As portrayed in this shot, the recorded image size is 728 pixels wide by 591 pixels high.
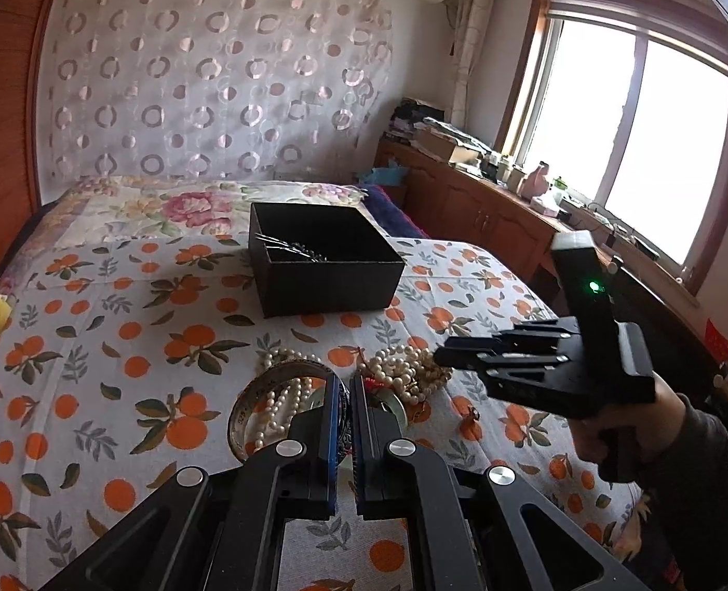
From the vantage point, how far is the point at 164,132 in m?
1.494

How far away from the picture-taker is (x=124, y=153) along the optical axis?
1.428 meters

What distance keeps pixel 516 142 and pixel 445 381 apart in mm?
2116

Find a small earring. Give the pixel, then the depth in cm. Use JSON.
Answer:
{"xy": [472, 414], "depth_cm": 22.9}

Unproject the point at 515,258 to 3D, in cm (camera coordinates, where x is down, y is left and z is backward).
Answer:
(-17.9, -72.6, -140.5)

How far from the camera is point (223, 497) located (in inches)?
2.37

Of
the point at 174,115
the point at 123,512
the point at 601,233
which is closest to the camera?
the point at 123,512

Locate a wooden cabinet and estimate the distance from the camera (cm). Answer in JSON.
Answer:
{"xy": [474, 212], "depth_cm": 159.1}

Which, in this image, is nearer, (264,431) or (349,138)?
(264,431)

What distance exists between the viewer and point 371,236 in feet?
1.129

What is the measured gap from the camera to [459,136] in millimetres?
1672

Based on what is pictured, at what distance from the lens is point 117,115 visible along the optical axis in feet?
4.142

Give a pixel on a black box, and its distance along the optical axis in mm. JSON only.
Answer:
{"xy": [324, 272], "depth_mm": 264}

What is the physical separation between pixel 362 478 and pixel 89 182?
1.496 metres

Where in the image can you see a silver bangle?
[262, 394]

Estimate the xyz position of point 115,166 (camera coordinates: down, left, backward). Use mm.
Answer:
(-841, 1549, -1436)

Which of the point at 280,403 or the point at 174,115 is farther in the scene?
the point at 174,115

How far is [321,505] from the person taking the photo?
2.55 inches

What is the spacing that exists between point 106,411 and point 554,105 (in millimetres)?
2340

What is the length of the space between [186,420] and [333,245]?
0.265m

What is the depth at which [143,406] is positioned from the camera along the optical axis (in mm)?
166
